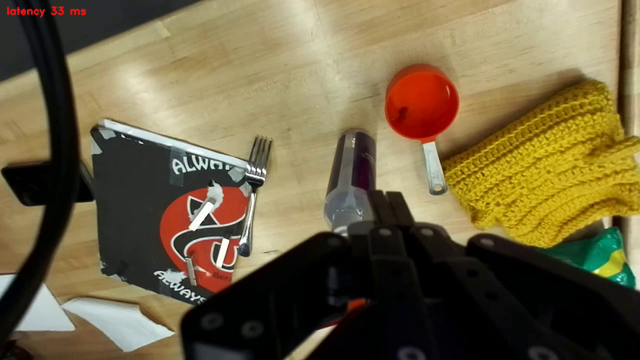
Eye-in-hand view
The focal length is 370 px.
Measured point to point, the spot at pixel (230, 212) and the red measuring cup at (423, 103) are 30 cm apart.
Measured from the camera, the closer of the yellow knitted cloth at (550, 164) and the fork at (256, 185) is the yellow knitted cloth.
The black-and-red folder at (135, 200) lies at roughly 53 cm from the camera.
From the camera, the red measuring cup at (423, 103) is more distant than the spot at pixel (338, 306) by 28 cm.
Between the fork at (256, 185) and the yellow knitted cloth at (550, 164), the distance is 34 cm.
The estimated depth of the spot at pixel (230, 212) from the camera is 52 cm.
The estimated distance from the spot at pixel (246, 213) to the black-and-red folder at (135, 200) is 17 cm.
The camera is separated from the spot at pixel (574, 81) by 37 cm.
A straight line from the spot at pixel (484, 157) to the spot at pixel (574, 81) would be 11 cm long.
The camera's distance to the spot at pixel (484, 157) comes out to 39 cm.
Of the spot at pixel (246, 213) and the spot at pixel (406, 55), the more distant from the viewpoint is the spot at pixel (246, 213).
